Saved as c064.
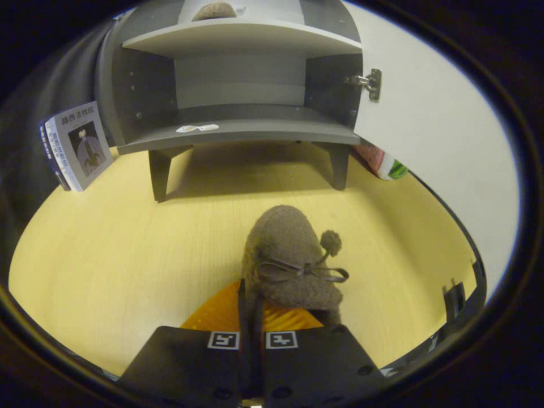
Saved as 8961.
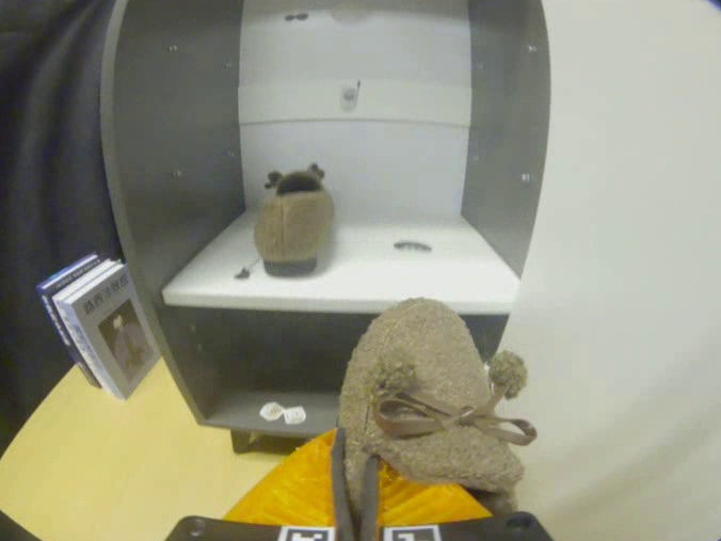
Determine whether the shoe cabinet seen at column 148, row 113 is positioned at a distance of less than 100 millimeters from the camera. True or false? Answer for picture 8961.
False
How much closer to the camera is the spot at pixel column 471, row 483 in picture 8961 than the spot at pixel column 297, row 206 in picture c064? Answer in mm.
201
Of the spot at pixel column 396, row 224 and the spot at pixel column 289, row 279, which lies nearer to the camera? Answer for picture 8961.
spot at pixel column 289, row 279
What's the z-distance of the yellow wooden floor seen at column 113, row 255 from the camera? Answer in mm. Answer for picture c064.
182
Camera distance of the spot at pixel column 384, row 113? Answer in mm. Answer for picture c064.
187
